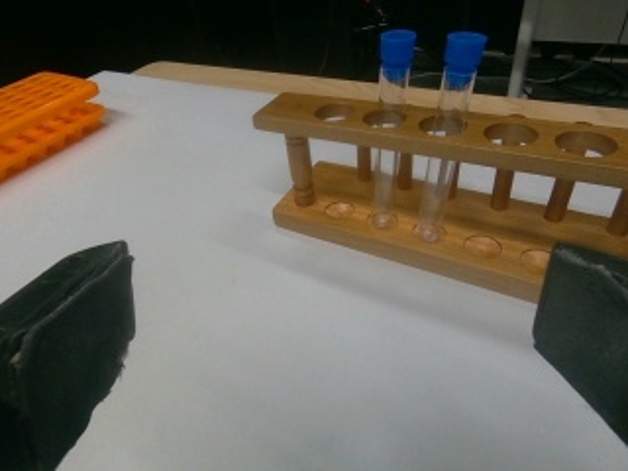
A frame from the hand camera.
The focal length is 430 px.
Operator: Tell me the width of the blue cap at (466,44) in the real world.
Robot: Approximately 0.6 inches
